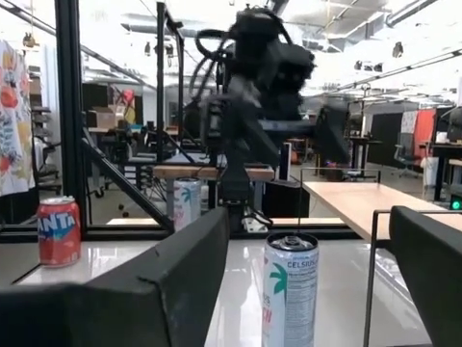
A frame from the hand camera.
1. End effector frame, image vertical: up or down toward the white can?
I'd say down.
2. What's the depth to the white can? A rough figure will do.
The depth is 298 mm.
